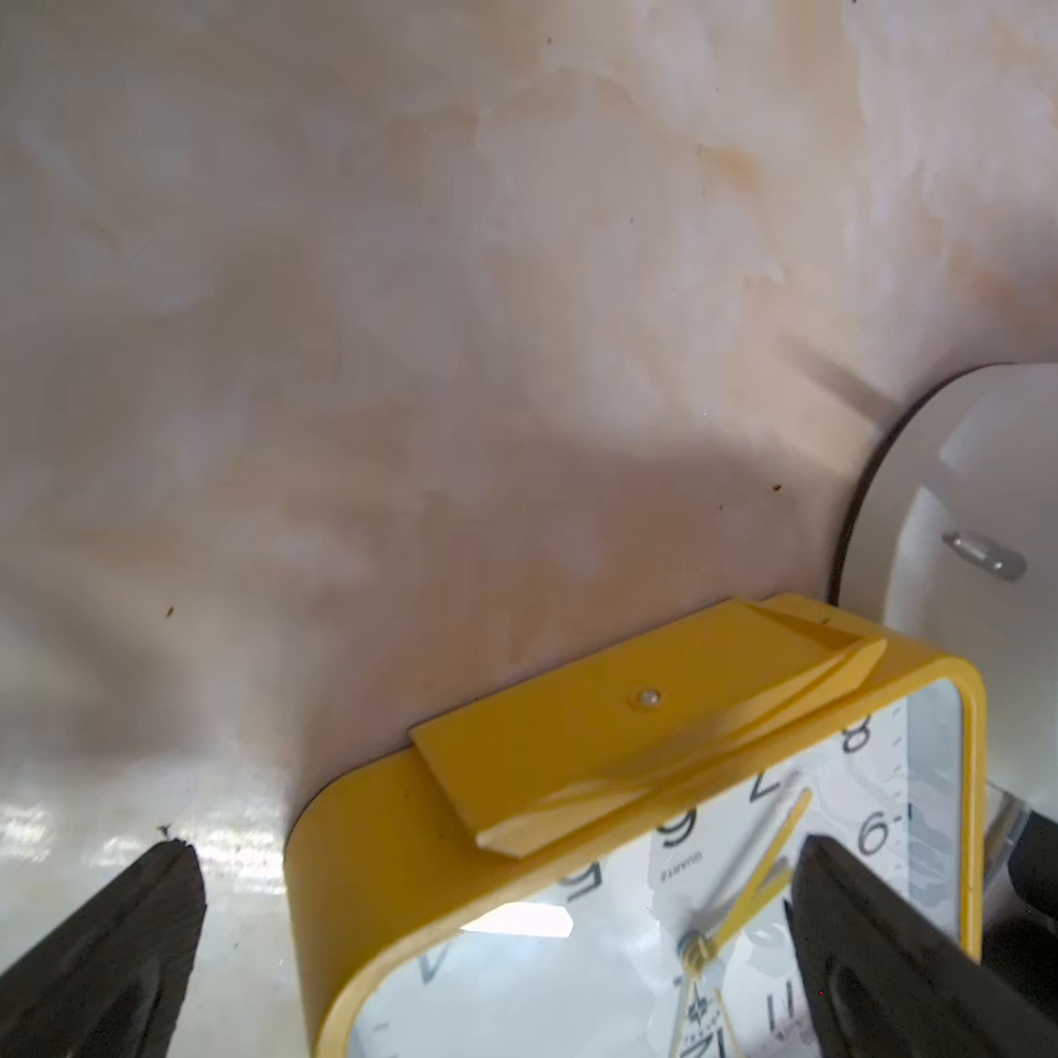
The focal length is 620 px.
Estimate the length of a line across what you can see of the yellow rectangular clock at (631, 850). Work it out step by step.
Physical size ≈ 15.0 cm
Edge pixels: (286, 850), (980, 850)
Apparent size = 980 - 286 = 694 px
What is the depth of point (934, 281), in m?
0.158
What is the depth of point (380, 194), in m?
0.106
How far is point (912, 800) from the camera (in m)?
0.139
